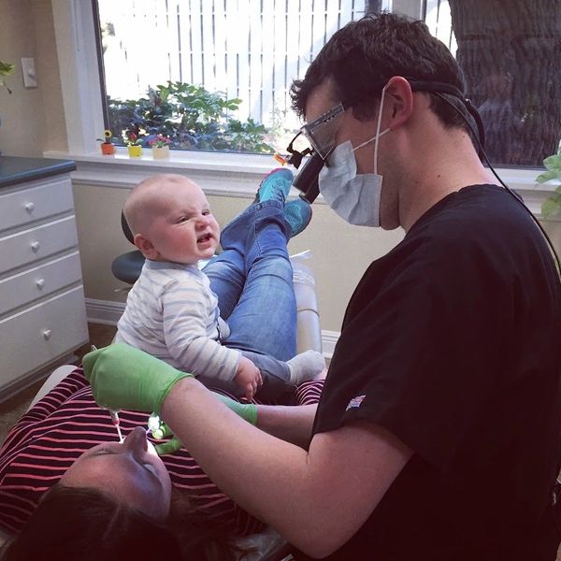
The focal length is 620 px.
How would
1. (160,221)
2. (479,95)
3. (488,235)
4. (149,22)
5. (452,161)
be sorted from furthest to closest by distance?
1. (149,22)
2. (479,95)
3. (160,221)
4. (452,161)
5. (488,235)

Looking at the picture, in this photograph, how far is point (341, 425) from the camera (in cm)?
71

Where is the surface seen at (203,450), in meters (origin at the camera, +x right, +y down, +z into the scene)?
(-0.10, 0.22, 0.80)

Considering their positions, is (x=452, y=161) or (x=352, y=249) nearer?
(x=452, y=161)

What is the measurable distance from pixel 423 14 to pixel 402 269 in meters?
2.04

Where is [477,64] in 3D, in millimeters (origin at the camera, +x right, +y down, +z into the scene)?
(757, -829, 2387)

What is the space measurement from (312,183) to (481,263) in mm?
543

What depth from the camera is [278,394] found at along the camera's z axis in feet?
4.71

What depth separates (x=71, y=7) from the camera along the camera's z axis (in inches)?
109

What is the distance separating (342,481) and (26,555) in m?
0.38

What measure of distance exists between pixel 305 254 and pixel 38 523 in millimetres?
1380

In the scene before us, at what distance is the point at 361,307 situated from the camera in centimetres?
82

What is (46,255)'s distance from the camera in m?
2.46

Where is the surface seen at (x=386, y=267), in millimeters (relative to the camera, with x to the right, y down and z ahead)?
(134, -16, 782)

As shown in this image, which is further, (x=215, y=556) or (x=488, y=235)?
(x=215, y=556)

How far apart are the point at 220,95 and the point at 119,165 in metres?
0.58

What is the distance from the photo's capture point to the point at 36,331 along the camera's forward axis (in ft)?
8.05

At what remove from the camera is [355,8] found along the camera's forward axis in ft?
8.32

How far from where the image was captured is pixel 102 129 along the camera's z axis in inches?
120

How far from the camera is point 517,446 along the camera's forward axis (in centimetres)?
75

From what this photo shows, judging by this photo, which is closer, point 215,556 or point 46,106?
point 215,556

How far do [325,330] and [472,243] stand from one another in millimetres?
2129

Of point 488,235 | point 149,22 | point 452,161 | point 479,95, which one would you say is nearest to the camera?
point 488,235
